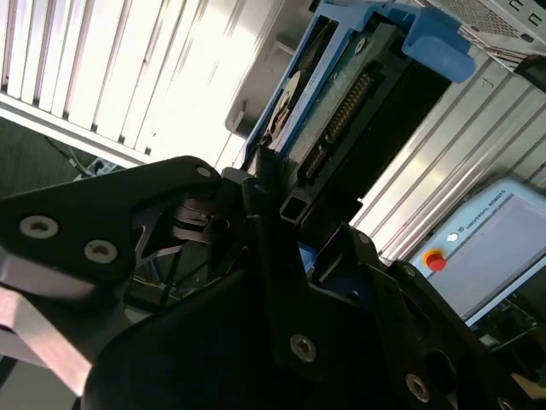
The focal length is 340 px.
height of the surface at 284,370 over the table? about 438 mm
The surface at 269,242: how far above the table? about 404 mm
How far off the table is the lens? about 473 mm
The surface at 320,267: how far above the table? about 380 mm
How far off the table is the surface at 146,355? about 438 mm
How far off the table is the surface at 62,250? about 423 mm
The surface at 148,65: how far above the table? about 0 mm
